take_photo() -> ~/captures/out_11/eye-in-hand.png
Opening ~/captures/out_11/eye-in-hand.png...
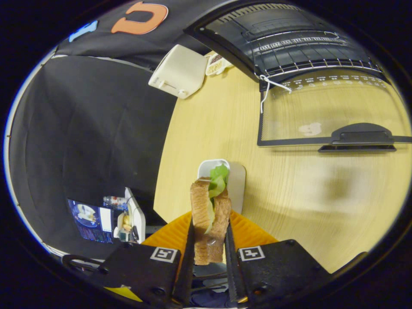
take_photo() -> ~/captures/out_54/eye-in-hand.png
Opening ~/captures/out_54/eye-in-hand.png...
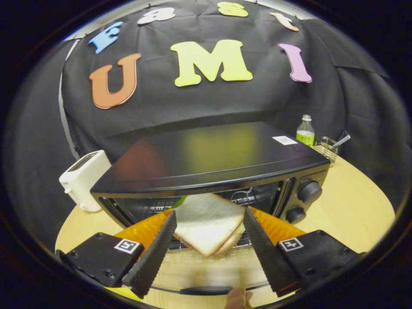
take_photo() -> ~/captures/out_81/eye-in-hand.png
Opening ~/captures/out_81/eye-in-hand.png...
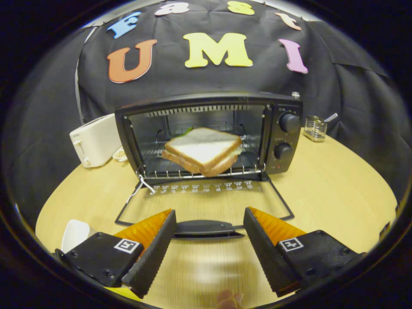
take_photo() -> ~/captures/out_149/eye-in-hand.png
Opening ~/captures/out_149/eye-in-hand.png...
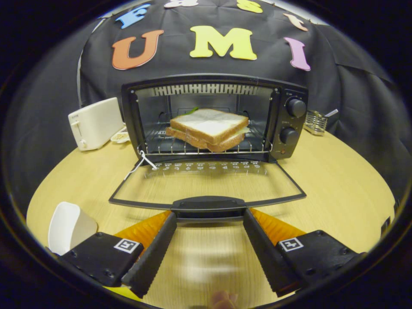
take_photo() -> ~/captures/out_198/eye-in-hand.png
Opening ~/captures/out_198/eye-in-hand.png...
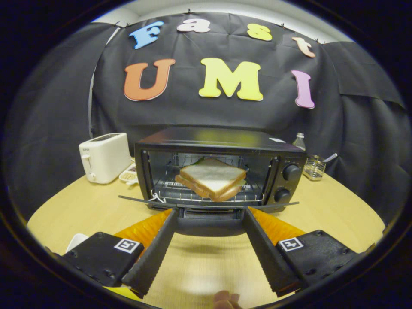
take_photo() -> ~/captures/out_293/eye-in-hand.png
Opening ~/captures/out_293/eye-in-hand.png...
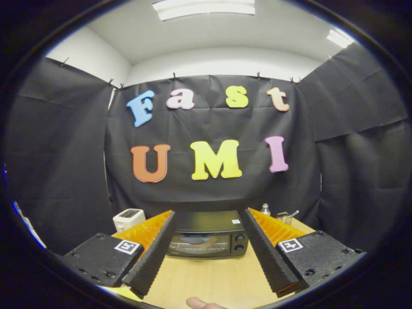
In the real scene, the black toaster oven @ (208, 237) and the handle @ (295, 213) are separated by 49 cm, point to point.
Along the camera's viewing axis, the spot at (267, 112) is 108 cm out.
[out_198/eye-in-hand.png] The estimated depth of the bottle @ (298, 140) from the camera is 44 cm.
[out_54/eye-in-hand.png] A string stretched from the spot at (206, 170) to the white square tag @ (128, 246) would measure 11 cm.
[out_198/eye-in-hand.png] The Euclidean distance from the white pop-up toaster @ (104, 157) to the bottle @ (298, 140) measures 67 cm.
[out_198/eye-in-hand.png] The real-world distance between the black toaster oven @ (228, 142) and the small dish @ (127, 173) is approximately 39 cm.
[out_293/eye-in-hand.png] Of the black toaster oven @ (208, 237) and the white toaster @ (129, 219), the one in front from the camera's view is the black toaster oven.
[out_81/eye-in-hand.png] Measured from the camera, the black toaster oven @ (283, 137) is 23 cm away.
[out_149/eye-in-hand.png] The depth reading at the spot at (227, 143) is 21 cm.
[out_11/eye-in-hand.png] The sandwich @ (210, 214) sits 10 cm from the camera.
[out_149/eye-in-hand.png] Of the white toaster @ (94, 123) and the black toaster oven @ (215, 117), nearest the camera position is the black toaster oven.
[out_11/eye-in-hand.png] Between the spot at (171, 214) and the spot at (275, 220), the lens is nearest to the spot at (275, 220).
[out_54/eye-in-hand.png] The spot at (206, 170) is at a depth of 15 cm.
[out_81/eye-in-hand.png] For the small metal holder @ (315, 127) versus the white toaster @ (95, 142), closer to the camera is the white toaster.
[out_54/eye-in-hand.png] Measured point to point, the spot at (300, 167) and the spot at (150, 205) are 30 cm apart.
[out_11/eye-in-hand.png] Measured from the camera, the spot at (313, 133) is 15 cm away.
